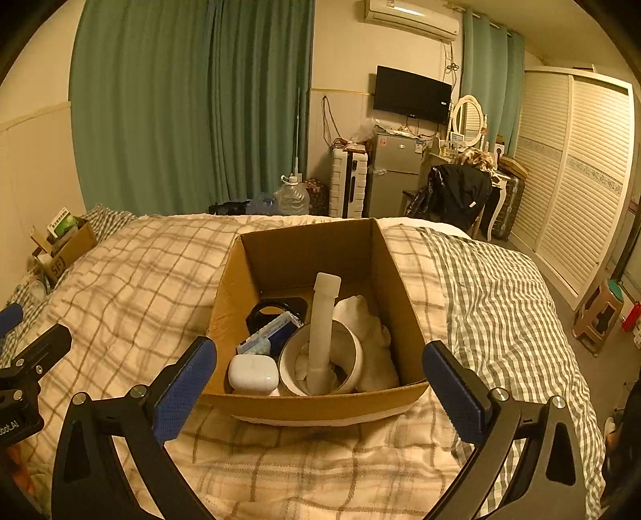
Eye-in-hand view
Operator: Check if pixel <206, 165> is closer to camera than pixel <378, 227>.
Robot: no
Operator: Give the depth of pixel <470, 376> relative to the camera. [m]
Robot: approximately 0.07 meters
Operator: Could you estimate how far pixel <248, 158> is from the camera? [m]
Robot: approximately 2.14 meters
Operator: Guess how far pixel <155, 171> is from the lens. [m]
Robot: approximately 1.22 meters
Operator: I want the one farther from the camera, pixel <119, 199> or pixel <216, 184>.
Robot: pixel <216, 184>
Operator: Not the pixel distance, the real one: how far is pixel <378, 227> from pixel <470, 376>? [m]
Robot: approximately 0.24 meters
